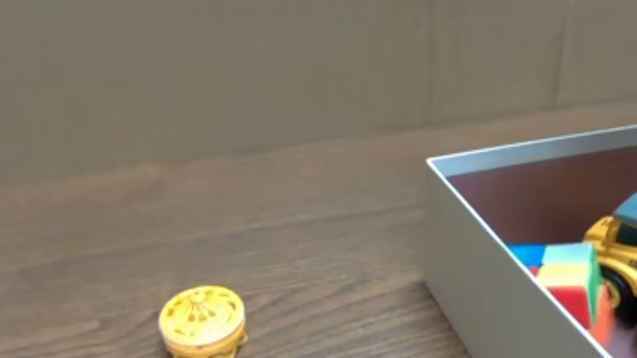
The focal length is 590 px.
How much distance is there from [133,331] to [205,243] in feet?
0.35

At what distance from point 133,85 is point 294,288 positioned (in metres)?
0.28

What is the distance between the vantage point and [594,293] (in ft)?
1.02

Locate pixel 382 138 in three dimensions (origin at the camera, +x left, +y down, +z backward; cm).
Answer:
(-6.6, -4.2, -62.0)

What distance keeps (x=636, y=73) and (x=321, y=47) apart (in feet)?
1.17

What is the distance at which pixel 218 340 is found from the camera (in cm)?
32.9

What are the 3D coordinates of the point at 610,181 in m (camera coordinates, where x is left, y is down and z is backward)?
(-0.194, 0.002, -0.395)

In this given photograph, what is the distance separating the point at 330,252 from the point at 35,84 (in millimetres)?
324

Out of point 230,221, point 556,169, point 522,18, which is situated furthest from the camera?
point 522,18

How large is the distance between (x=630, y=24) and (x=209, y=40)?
1.444 ft

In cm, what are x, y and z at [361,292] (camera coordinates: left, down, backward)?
(-2.8, 7.6, -39.3)

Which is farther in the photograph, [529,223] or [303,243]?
[303,243]

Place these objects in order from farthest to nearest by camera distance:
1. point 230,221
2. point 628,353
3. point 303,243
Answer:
point 230,221
point 303,243
point 628,353

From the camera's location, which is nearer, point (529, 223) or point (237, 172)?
point (529, 223)

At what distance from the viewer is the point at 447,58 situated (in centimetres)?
61.1

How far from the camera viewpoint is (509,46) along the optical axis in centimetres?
61.9

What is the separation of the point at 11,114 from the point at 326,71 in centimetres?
30.5

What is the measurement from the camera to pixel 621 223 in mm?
341

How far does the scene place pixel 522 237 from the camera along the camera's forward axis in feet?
1.31

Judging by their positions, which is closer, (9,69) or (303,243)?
(303,243)

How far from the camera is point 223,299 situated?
35.4cm

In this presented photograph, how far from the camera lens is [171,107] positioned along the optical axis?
0.58 meters

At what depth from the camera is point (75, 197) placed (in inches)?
21.52
